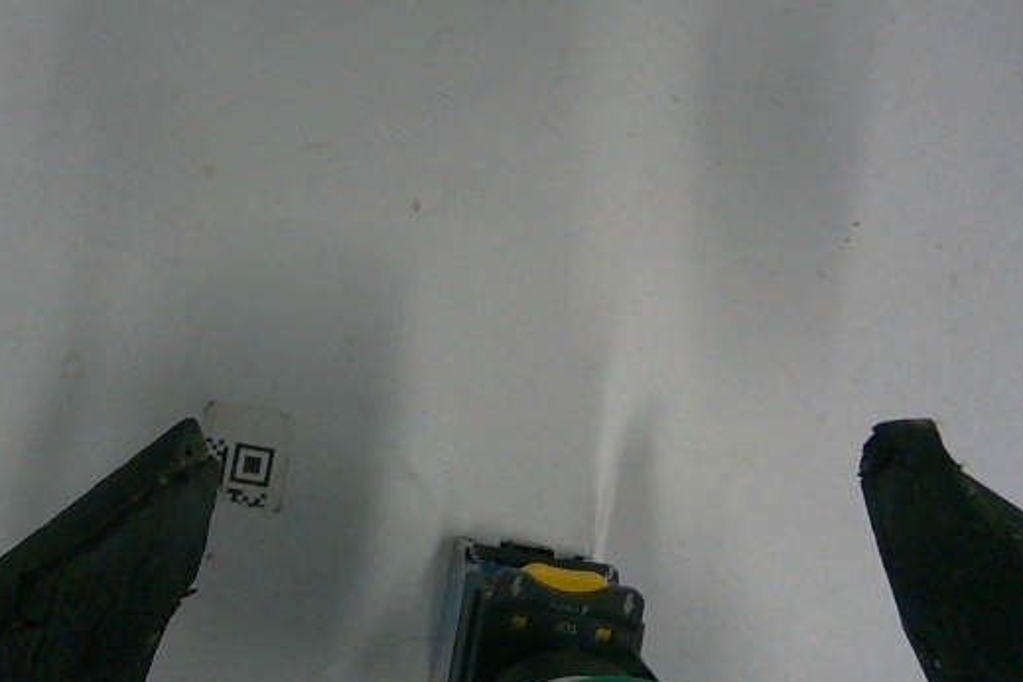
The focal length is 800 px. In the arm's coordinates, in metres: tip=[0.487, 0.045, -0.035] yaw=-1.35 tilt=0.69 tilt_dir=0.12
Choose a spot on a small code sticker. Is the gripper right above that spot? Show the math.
Small code sticker: pixel (249, 438)
Going straight down, the gripper lands at: (488, 428)
Error right in the image ≈ -0.047 m
Error up in the image ≈ -0.003 m
Image right, in the arm's axes = (cos(yaw), sin(yaw)) = (cos(-1.35), sin(-1.35)) = (0.219, -0.976)
Image up, in the arm's axes = (-sin(yaw), cos(yaw)) = (0.976, 0.219)
Move = error right · image right + error up · image up = -0.047 · (0.219, -0.976) + (-0.003) · (0.976, 0.219) = (-0.013, 0.045) m
New position = tip + move = (0.487, 0.045) + (-0.013, 0.045) = (0.474, 0.090) m
Length of the move = √((-0.013)² + 0.045²) = 0.047 m
Lined up (within 0.02 m)? 0.047 ≥ 0.02, so no
